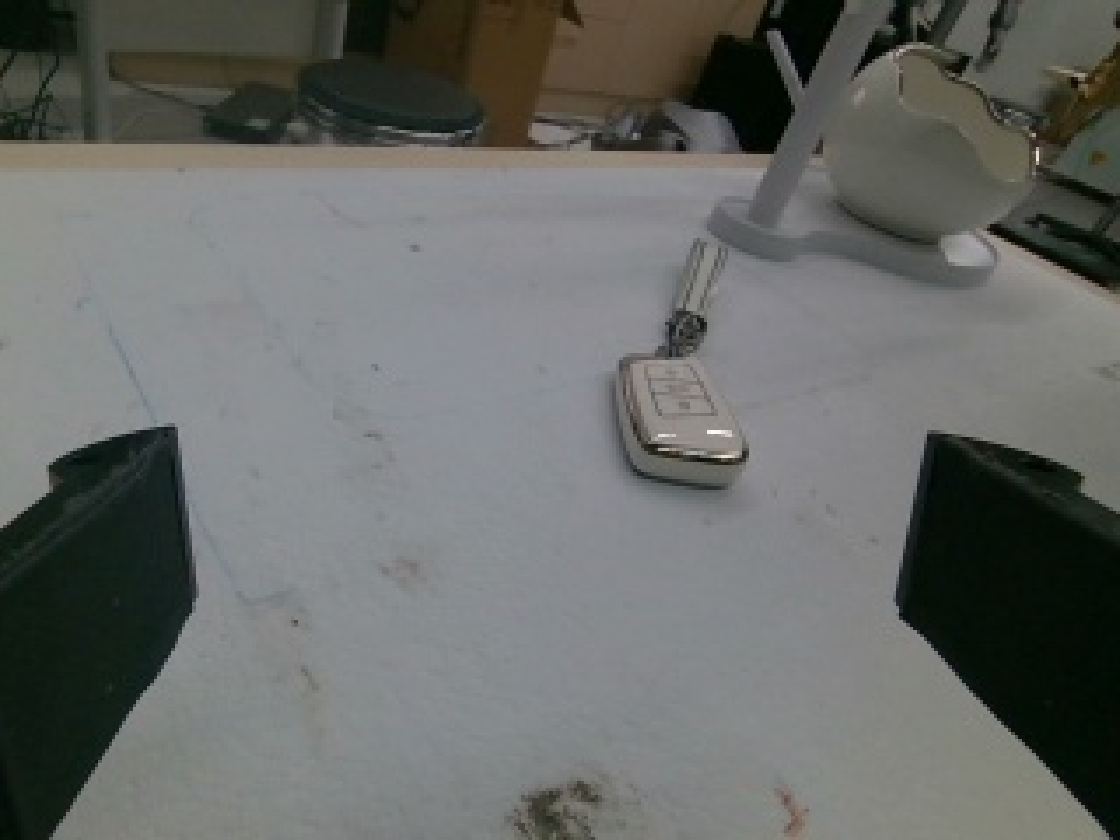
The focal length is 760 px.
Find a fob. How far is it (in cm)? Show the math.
Location: (684, 435)
Opposite edges: (621, 421), (733, 421)
Span in pixels = 733 - 621 = 112 px
Actual span ≈ 4.0 cm
Depth = focal length × actual span / span in pixels = 760 × 4.0 / 112 = 27.1 cm
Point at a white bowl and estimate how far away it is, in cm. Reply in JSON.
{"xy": [929, 162], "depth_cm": 46.5}
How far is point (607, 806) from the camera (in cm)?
16.5
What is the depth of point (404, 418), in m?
0.256
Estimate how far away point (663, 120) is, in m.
2.382
